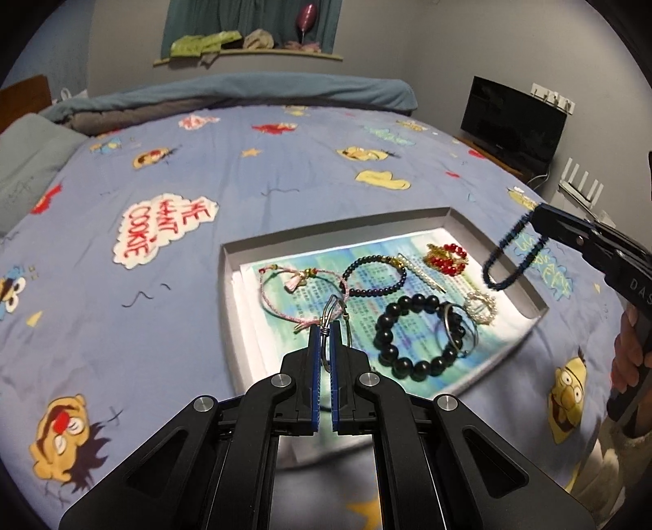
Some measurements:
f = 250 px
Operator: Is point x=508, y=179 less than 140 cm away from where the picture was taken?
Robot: Yes
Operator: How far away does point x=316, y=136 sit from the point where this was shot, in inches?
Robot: 23 in from the camera.
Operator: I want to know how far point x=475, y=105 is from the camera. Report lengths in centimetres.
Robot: Its depth is about 120 cm.
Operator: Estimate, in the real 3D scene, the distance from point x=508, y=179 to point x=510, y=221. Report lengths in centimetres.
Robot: About 37 cm apart.
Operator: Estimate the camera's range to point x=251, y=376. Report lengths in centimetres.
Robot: 16 cm, roughly.
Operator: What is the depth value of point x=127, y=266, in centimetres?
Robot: Roughly 22 cm from the viewpoint.
